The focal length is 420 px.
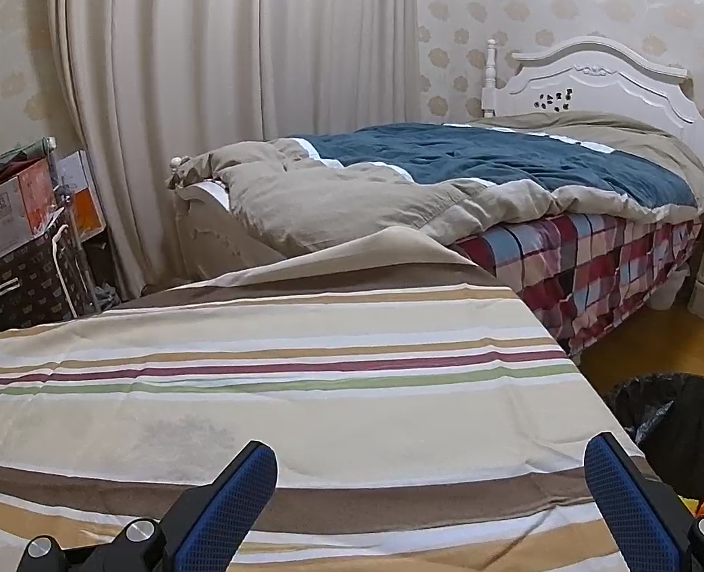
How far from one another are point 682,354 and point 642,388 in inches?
49.89

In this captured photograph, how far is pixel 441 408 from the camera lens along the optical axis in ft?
0.881

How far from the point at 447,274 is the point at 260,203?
0.413m

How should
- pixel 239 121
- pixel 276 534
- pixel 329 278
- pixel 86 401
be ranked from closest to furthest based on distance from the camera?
1. pixel 276 534
2. pixel 86 401
3. pixel 329 278
4. pixel 239 121

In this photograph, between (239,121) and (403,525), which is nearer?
(403,525)

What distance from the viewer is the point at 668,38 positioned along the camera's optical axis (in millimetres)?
1370

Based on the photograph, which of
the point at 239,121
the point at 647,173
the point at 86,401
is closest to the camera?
the point at 86,401

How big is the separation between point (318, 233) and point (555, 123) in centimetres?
186.4

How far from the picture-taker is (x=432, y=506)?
0.654 ft

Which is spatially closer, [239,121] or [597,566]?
[597,566]

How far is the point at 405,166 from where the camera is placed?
825 mm

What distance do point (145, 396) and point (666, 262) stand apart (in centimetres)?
153.7

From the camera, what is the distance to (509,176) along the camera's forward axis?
666 millimetres

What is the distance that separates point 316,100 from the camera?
211.9cm

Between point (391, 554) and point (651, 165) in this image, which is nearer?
point (391, 554)

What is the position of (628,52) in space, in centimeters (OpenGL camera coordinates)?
(135.2, 129.5, -156.4)

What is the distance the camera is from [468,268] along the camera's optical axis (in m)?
0.443

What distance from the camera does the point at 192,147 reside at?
1821mm

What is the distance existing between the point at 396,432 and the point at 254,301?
0.786 feet

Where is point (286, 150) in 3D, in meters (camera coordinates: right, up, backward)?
(-0.201, 0.396, -1.166)

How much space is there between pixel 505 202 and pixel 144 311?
20.90 inches

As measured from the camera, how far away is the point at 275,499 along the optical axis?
8.41 inches

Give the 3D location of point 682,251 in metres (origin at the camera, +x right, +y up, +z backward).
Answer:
(1.277, 0.178, -1.249)
